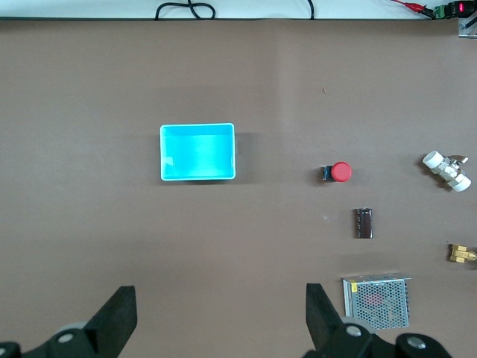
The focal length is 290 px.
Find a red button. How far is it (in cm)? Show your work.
Position in the image: (341, 171)
Edge pixels: (331, 171), (351, 171)
Apparent span = 351 - 331 = 20 px
Actual span ~ 3.9 cm
Depth = focal length * actual span / apparent span = 290 * 3.9 / 20 = 56.5 cm
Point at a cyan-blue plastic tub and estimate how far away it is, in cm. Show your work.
Position in the image: (197, 152)
Edge pixels: (196, 123), (198, 179)
Apparent span = sqrt((198 - 196)**2 + (179 - 123)**2) = 56 px
Actual span ~ 12.0 cm
Depth = focal length * actual span / apparent span = 290 * 12.0 / 56 = 62.1 cm
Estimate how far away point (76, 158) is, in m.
0.633
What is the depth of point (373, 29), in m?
0.629
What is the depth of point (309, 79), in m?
0.629
